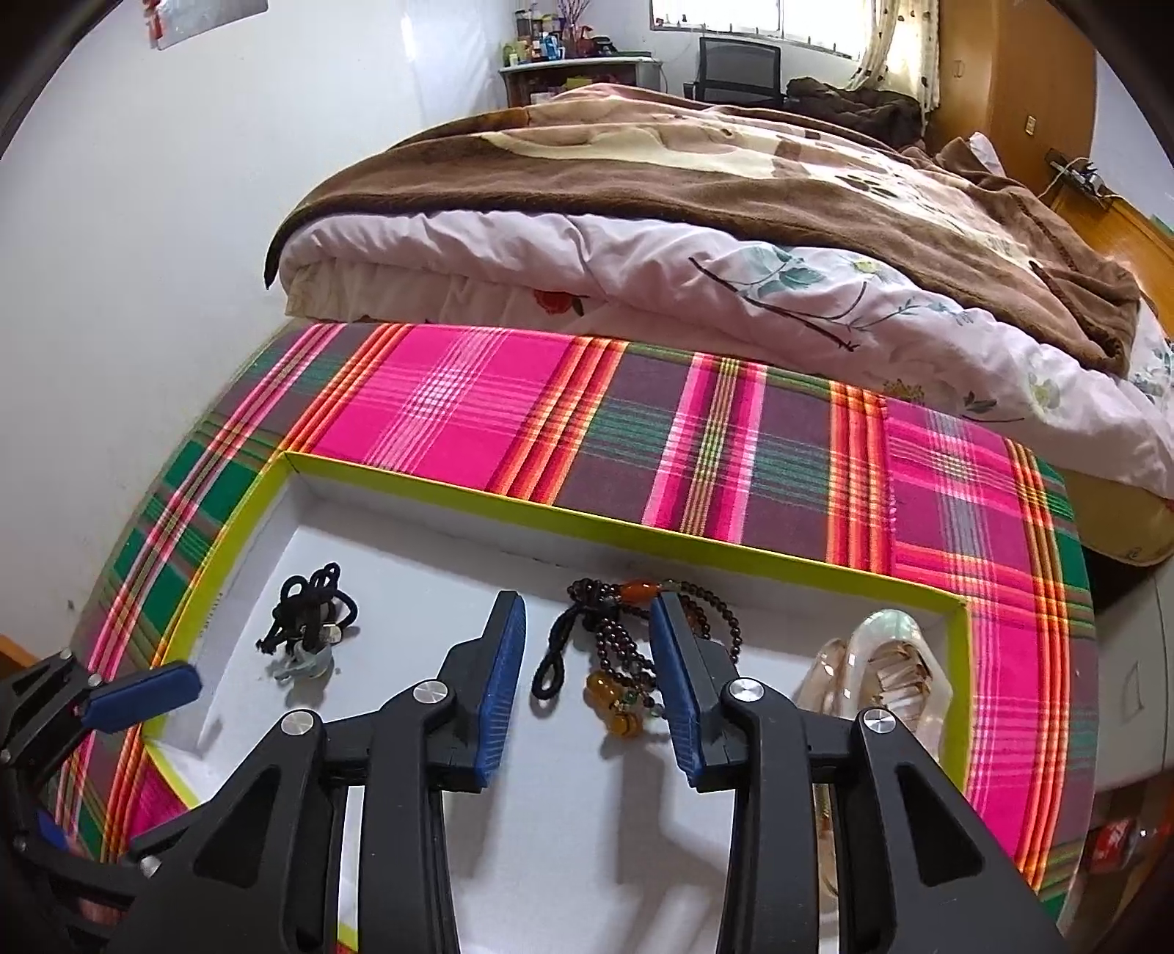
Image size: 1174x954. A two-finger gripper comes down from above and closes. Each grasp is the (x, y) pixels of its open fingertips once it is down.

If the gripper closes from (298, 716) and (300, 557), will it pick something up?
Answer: Yes

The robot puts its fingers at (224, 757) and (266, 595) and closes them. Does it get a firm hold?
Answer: No

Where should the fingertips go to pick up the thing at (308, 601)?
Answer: [[285, 576], [360, 666]]

